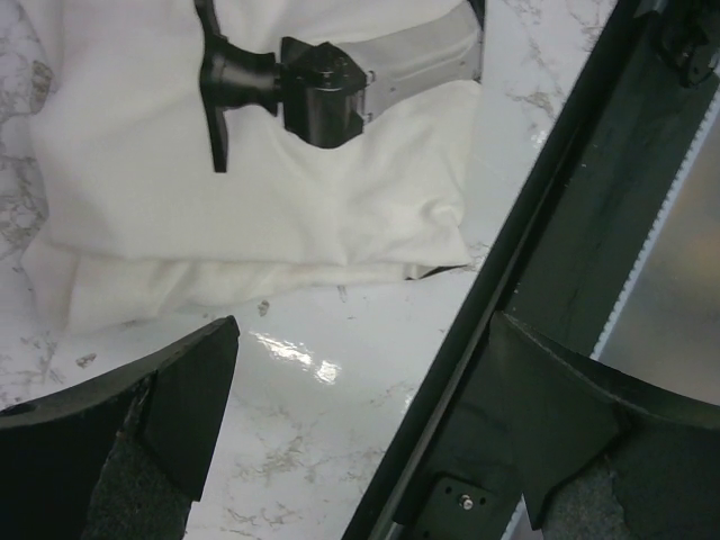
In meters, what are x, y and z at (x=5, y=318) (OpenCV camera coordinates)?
(-0.194, 0.025, 0.234)

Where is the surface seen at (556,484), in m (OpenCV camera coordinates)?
(0.043, 0.048, 0.099)

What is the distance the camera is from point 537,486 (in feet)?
0.358

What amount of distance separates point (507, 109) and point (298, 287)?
210 mm

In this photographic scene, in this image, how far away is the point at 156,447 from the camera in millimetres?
93

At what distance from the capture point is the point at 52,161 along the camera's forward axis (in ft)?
0.601

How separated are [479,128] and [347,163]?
0.125m

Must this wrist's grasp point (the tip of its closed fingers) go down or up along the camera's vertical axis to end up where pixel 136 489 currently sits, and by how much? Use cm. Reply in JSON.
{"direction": "down", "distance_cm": 2.4}

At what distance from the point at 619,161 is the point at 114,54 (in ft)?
1.271

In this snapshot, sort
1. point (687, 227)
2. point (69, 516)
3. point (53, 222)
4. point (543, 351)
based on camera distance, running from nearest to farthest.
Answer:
point (69, 516) → point (543, 351) → point (53, 222) → point (687, 227)

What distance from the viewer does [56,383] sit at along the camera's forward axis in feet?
0.812

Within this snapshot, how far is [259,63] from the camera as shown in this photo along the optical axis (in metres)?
0.243

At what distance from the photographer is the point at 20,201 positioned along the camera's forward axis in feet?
0.751

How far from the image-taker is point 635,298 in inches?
16.74

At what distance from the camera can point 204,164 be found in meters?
0.214

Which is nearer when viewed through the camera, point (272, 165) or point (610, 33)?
point (272, 165)

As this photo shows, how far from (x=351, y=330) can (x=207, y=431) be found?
0.639ft

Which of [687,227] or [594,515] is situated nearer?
[594,515]

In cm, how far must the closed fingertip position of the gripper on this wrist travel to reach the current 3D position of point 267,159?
12.5

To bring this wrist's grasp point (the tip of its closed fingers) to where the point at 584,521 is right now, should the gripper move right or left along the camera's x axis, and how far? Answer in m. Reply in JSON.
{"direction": "right", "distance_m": 0.045}

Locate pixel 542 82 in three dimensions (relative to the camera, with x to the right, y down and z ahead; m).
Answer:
(0.140, -0.150, 0.347)

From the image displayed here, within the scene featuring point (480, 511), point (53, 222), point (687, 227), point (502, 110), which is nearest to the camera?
point (53, 222)

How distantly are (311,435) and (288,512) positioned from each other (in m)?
0.059

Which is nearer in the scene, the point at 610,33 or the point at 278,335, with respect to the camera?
the point at 278,335

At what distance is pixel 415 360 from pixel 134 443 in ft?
0.889

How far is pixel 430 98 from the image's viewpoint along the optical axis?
27.8 cm

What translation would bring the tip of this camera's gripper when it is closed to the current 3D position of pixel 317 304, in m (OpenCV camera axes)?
(-0.032, 0.004, 0.152)
